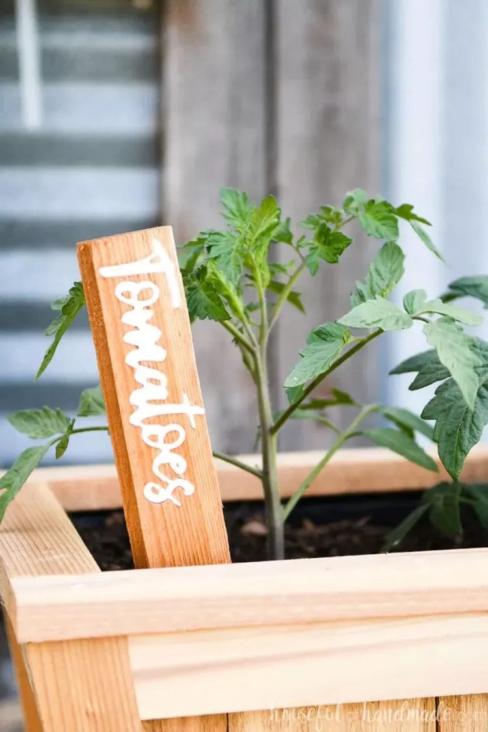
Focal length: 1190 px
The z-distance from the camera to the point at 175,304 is 487 mm.
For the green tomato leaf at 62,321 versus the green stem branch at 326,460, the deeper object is the green stem branch.
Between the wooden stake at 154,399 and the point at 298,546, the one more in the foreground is the wooden stake at 154,399.
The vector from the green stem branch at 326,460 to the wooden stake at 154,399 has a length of 124 mm.
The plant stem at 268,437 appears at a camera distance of 557 mm.
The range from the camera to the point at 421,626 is 466 mm.
